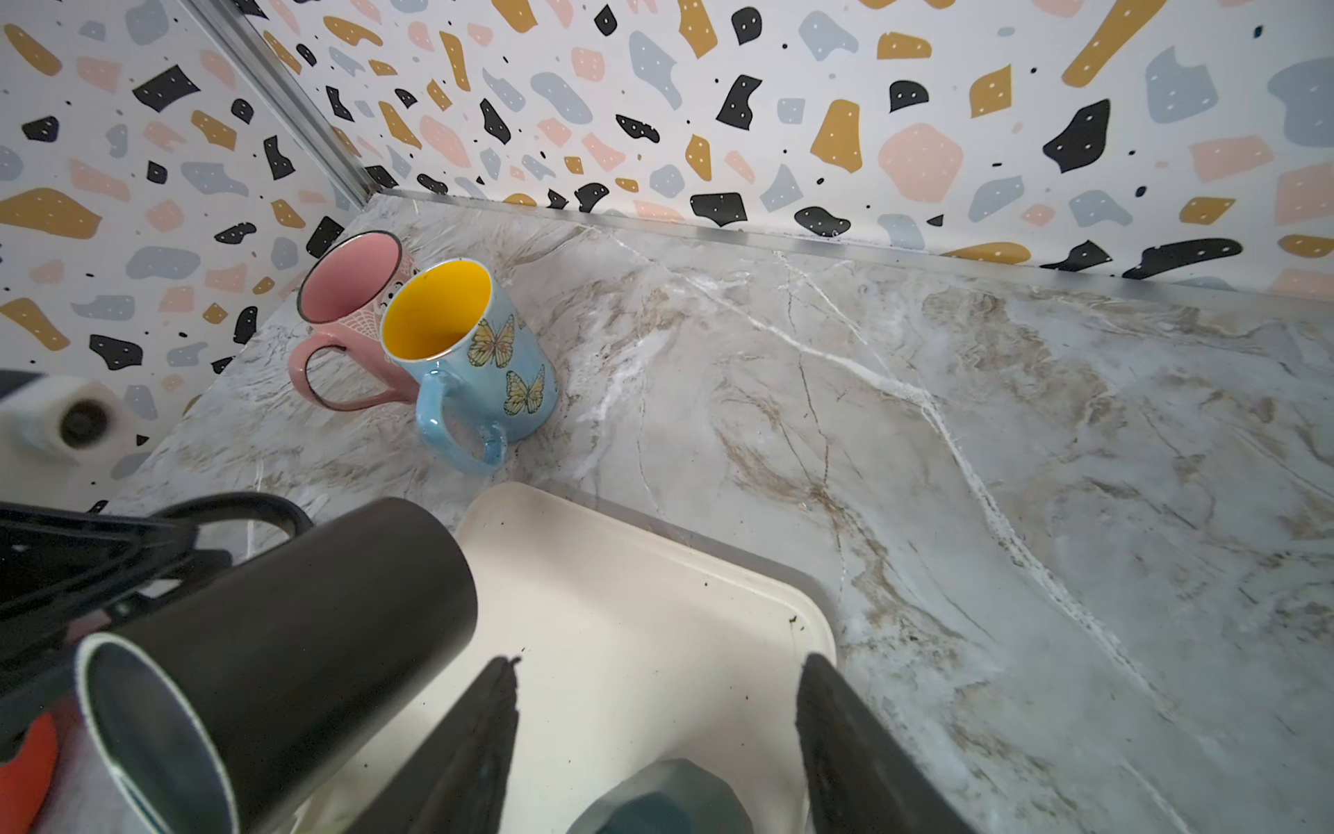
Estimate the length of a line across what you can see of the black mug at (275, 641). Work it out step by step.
Physical size ≈ 7.3 cm
Edges: (239, 565), (336, 769)
Size in pixels = √((336 - 239)² + (769 - 565)²) = 226 px
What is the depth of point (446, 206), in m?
0.582
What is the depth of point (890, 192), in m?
0.386
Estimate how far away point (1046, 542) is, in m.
0.273
